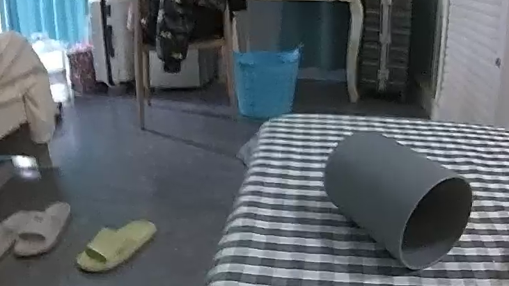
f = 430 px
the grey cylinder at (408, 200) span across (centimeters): 6.4
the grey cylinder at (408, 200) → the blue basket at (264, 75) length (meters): 1.827
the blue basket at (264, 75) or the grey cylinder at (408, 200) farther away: blue basket
